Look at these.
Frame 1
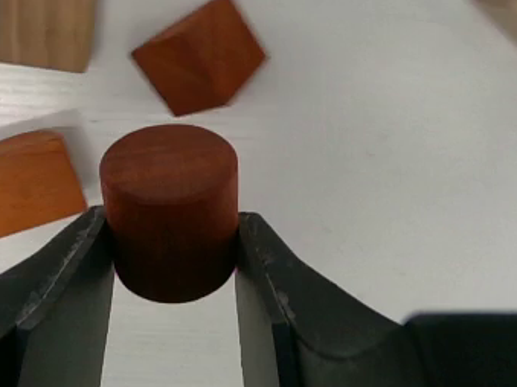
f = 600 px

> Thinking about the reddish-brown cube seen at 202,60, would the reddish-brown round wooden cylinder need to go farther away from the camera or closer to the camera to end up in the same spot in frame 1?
farther
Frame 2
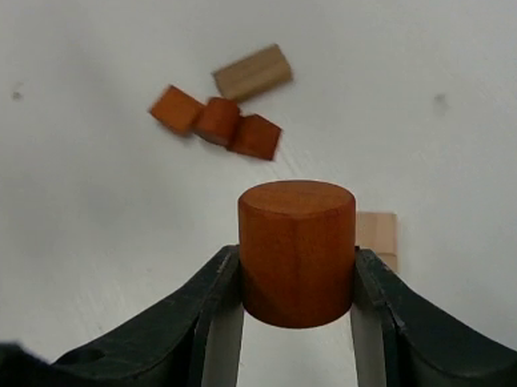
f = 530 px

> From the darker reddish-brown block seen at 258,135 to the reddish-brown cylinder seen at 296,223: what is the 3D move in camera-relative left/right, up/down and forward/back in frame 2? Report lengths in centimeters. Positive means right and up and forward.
3.0, -4.8, -29.2
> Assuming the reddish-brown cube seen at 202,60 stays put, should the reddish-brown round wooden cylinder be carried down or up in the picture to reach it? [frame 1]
up
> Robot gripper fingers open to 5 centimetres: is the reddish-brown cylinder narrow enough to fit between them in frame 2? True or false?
True
